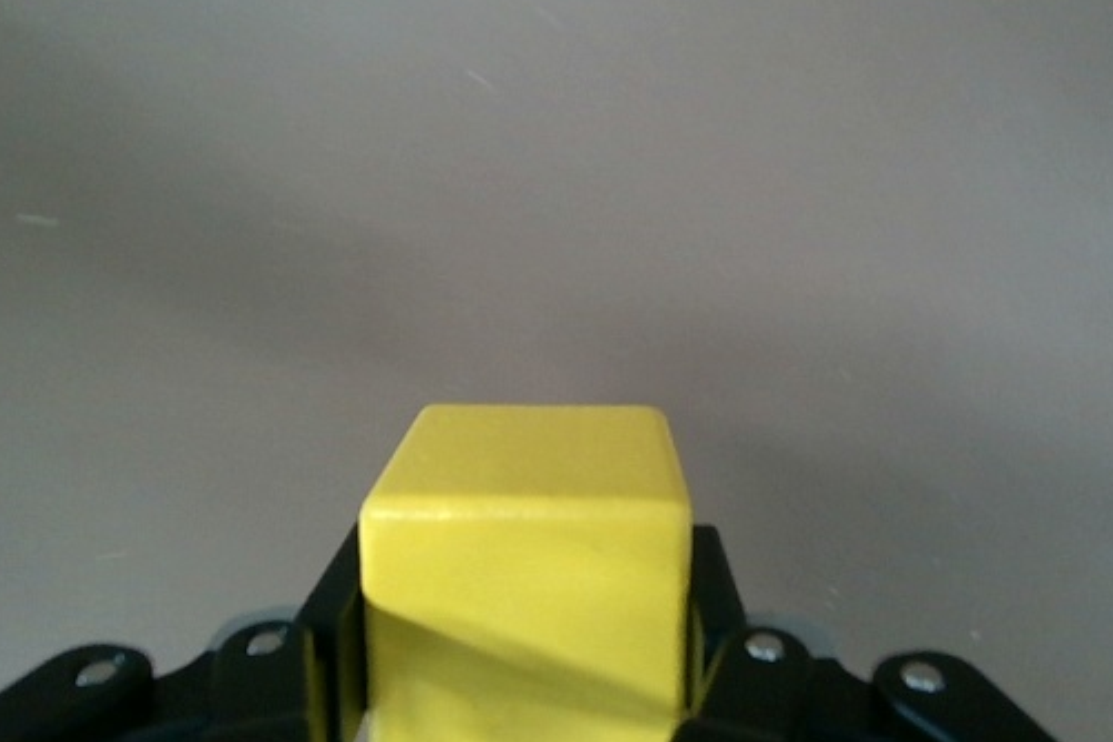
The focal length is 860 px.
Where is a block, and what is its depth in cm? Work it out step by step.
Location: (527, 532)
Edge pixels: (365, 596), (685, 596)
Size in pixels = 685 − 365 = 320 px
Real size ≈ 5.0 cm
Depth = focal length × real size / size in pixels = 860 × 5.0 / 320 = 13.4 cm
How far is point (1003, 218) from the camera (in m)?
0.311
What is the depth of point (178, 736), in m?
0.102
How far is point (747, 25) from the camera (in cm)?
30.7
